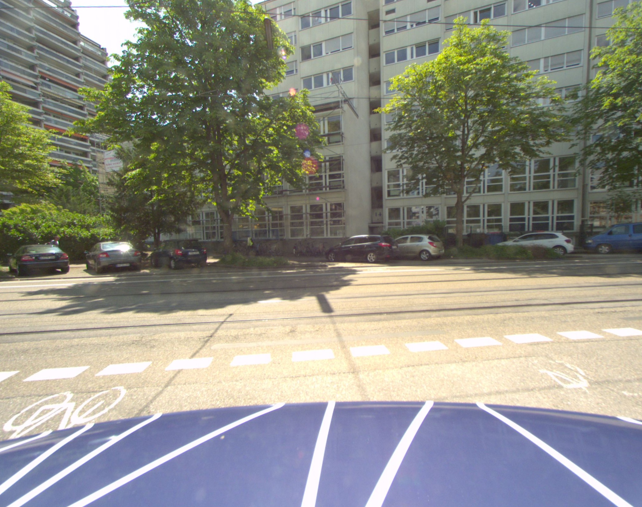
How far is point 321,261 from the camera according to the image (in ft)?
62.0

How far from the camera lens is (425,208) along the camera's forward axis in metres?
27.3

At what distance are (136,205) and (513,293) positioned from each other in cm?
1954

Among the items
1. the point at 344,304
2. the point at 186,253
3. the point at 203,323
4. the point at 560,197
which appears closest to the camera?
the point at 203,323

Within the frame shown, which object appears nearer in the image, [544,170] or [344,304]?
[344,304]

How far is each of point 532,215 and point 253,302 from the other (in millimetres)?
28098

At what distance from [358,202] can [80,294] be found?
2028 centimetres

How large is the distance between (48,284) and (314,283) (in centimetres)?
1118

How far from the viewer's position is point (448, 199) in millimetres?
27919

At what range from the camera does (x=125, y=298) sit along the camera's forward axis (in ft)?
26.7

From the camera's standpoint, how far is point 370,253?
15.4 m

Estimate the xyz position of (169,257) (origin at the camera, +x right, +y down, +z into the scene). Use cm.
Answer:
(-778, 23, 1529)

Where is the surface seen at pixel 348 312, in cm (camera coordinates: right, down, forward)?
(58, 121, 585)

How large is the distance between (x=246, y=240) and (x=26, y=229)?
14362 mm

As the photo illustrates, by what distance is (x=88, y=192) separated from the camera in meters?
44.8

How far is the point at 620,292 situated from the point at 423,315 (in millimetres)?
5379

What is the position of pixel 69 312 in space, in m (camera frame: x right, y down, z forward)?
(-5.66, 1.33, 6.75)

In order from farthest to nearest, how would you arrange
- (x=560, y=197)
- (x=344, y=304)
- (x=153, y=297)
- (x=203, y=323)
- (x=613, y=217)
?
(x=613, y=217) > (x=560, y=197) > (x=153, y=297) > (x=344, y=304) > (x=203, y=323)

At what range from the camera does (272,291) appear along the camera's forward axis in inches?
328

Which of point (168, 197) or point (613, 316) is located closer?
point (613, 316)

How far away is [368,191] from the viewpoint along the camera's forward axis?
1135 inches

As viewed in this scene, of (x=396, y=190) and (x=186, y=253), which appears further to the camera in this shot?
(x=396, y=190)

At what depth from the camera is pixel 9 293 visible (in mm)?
9839
